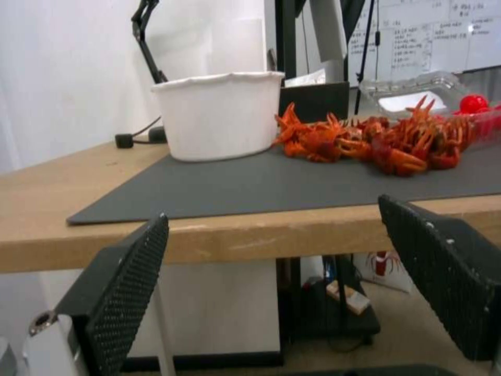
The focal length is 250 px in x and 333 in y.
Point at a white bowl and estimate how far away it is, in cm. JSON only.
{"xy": [216, 116], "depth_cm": 35.0}
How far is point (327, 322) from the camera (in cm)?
112.7
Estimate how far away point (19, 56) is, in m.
0.808
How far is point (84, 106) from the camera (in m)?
0.828
